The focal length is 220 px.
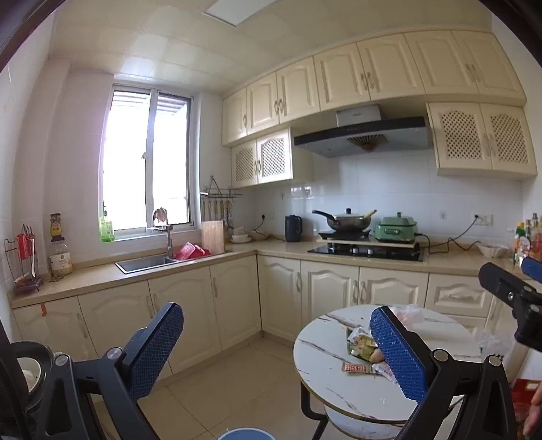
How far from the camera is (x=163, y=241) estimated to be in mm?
1749

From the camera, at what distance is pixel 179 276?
51.24 inches

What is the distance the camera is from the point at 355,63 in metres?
1.319

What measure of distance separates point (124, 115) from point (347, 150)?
6.596ft

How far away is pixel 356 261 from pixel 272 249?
67.0 cm

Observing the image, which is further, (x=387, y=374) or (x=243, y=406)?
(x=243, y=406)

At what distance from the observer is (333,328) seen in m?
0.597

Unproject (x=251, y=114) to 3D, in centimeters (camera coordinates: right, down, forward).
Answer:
(-18.8, -102.2, 204.9)

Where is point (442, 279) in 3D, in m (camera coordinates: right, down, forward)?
(0.907, 0.293, 0.934)

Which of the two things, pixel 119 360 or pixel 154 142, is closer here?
pixel 119 360

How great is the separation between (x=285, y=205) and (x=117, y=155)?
1.701 metres

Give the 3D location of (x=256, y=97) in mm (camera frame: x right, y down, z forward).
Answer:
(-142, -1188, 2000)

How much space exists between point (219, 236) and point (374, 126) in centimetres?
136.6

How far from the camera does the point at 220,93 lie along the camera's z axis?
227.5 cm

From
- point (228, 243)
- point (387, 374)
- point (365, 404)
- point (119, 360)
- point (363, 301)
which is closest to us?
point (119, 360)

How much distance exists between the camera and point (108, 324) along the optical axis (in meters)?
0.911

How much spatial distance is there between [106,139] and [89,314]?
144.1 centimetres

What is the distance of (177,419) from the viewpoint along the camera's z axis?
0.807 m

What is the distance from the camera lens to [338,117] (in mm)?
1495

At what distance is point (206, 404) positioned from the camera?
97.2cm

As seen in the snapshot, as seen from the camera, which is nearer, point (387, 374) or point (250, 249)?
point (387, 374)

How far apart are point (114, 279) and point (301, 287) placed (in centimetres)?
120.6

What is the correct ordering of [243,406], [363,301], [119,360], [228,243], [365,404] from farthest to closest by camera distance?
1. [228,243]
2. [363,301]
3. [243,406]
4. [365,404]
5. [119,360]
